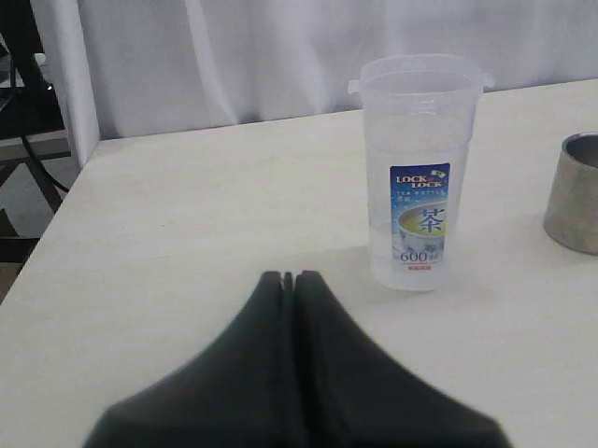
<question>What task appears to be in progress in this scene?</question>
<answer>A gripper appears to be positioned above a table, possibly in preparation for picking up one of the objects on it.</answer>
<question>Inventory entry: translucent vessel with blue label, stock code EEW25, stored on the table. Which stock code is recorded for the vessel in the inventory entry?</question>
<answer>The recorded stock code is EEW25.</answer>
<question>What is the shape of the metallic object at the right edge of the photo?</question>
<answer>The metallic object appears to be roughly cylindrical with a round, open top.</answer>
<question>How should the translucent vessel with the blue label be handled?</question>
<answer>It should be gripped gently around its sides and kept upright so that its thin walls are not crushed.</answer>
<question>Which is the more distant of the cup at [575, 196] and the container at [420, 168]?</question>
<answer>The cup.</answer>
